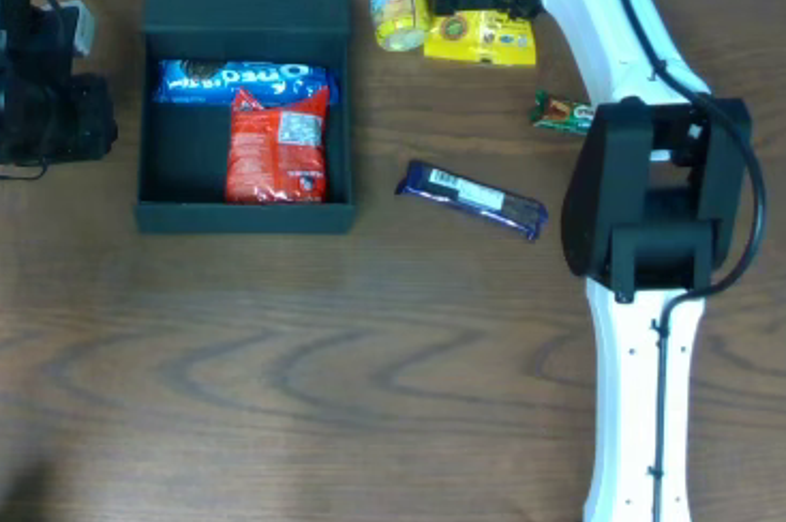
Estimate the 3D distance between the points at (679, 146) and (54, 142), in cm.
45.1
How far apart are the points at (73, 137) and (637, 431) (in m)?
0.47
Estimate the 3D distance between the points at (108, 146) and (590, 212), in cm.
36.4
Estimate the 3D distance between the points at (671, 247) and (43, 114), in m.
0.45
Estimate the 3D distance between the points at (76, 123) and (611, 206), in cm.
40.4
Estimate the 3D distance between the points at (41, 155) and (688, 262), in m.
0.48
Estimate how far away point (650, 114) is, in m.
0.61
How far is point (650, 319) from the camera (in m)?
0.65
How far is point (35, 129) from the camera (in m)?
0.73
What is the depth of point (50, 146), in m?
0.76
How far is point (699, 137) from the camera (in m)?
0.64
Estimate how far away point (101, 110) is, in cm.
76.6
